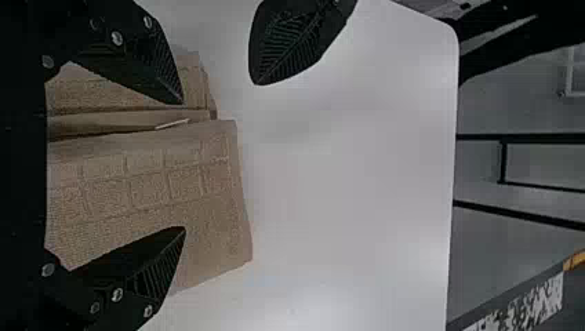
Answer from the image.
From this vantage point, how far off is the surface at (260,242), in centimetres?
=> 35.1cm
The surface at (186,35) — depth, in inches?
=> 11.6in
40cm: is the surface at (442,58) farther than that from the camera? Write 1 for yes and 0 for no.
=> 1
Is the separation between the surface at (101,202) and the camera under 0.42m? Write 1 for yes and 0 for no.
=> 1
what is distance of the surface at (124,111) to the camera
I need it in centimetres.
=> 24.0cm
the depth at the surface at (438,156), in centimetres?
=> 51.3cm
